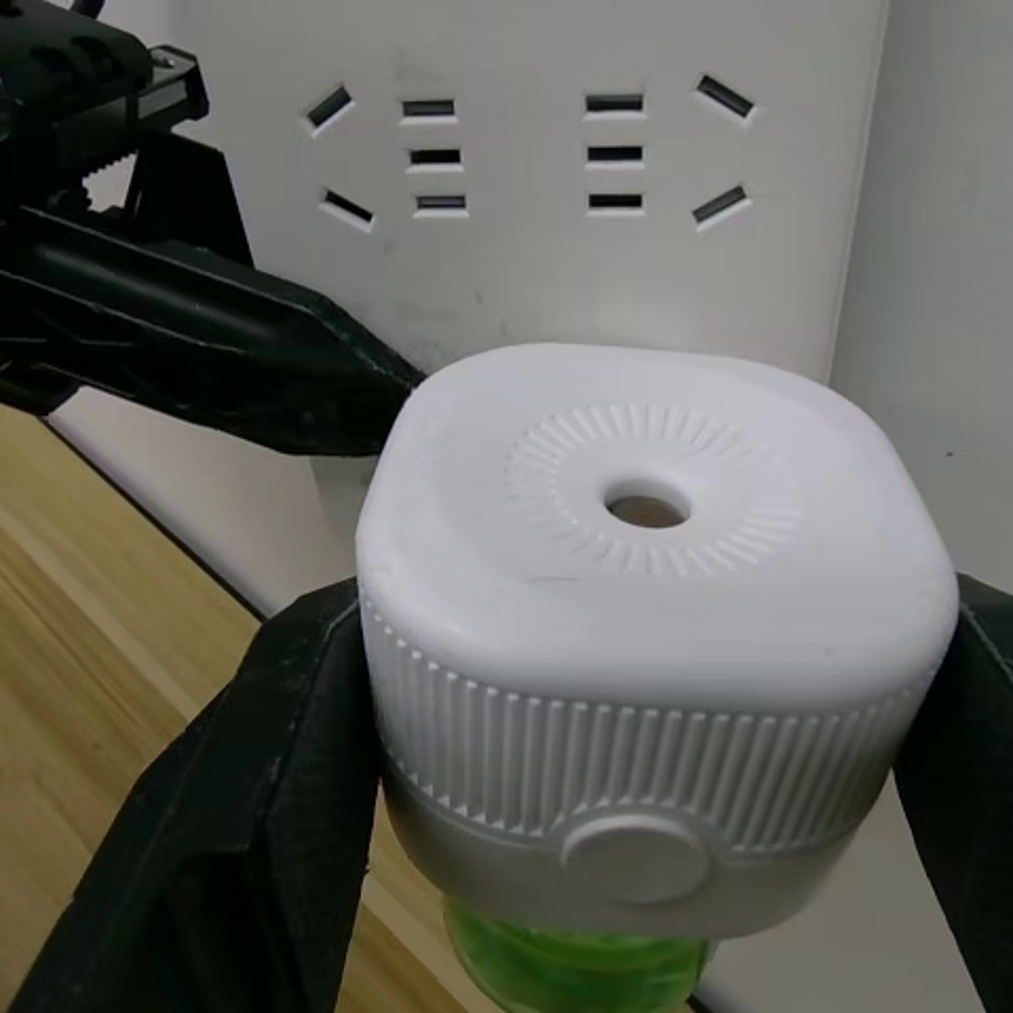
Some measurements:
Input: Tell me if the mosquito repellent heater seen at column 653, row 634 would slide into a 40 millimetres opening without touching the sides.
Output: No
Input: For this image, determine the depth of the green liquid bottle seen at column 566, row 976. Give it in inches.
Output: Around 4.0 inches
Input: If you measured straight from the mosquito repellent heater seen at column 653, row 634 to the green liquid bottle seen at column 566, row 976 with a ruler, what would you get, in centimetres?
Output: Around 6.0 centimetres
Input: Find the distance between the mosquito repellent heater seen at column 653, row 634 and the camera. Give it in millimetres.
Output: Around 67 millimetres
